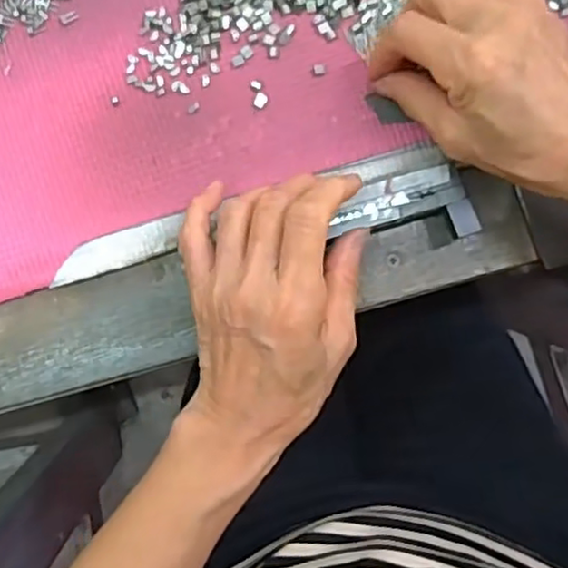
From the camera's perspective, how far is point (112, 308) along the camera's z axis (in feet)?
1.223

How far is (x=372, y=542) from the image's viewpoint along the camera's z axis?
44.3 cm

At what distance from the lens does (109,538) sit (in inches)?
13.01

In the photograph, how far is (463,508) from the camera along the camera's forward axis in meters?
0.544

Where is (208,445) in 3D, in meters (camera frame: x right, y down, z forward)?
(-0.039, 0.079, 0.329)

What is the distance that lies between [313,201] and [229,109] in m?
0.101

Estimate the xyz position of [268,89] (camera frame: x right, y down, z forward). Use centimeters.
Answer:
(-1.1, -10.9, 37.3)

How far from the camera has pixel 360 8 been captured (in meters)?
0.377

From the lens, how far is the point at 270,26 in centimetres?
37.3

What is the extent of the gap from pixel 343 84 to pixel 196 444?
21.0 centimetres

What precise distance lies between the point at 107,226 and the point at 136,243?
0.019m

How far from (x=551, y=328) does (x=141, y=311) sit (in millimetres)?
696

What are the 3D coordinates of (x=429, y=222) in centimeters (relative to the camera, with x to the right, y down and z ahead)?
(7.8, -3.4, 38.4)

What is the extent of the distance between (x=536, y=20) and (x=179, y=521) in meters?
0.279

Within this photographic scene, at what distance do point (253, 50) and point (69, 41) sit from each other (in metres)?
0.107

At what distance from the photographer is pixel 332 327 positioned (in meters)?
0.331

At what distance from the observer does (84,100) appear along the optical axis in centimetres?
36.8

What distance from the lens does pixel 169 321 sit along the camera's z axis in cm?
37.3
